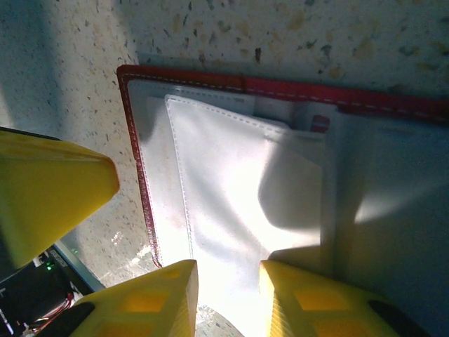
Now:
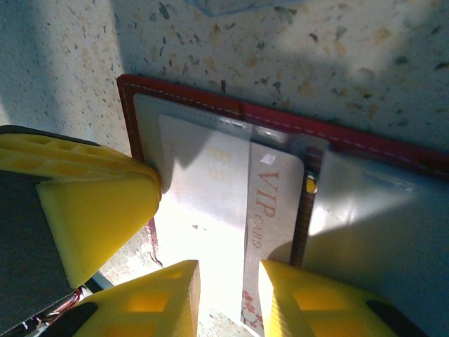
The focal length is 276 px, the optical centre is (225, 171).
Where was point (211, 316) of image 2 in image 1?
[218, 324]
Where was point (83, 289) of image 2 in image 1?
[75, 293]
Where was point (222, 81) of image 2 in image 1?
[257, 50]
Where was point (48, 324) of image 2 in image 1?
[35, 330]
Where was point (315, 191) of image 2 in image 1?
moved
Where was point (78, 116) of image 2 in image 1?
[83, 103]
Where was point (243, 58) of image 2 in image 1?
[286, 19]
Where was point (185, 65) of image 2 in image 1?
[213, 34]
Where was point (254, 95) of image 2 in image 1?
[295, 64]
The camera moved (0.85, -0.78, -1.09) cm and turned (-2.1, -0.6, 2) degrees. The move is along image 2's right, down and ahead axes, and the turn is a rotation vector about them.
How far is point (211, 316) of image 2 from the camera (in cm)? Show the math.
In image 1: (218, 324)
Lens distortion: small
Corrected for the turn = (218, 324) rotated by (2.1, 0.6, -2) degrees = (226, 311)
Parallax in x = 226 - 211 = 15 px
Pixels from centre = 226 - 225 = 1 px
Depth = (focal length × move right - pixels from centre × move ahead) / parallax = (276 × 0.85 - 1 × (-1.09)) / 15 = (234.6 - (-1.09)) / 15 = 235.69 / 15 = 15.7 cm
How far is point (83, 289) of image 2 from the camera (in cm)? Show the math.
In image 1: (75, 293)
Lens distortion: small
Corrected for the turn = (75, 293) rotated by (2.1, 0.6, -2) degrees = (85, 285)
Parallax in y = 285 - 289 = -4 px, too small to triangulate
Estimated depth ≈ 39.5 cm
